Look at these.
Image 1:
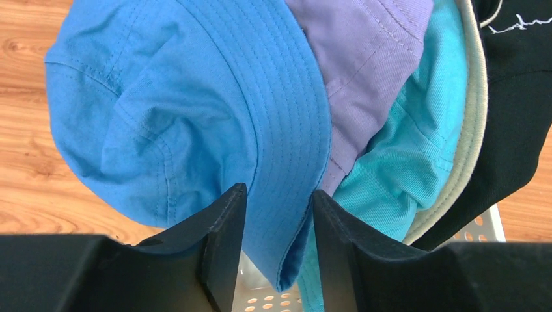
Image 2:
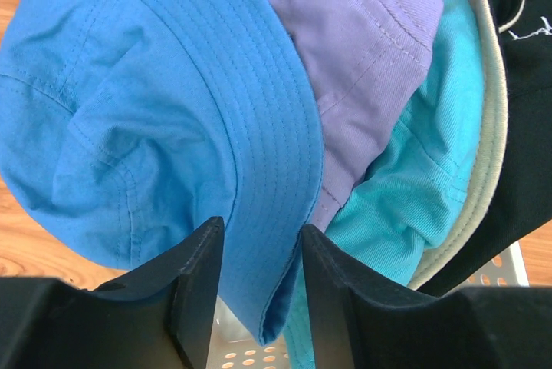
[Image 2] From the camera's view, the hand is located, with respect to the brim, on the left.
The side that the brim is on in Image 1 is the right.
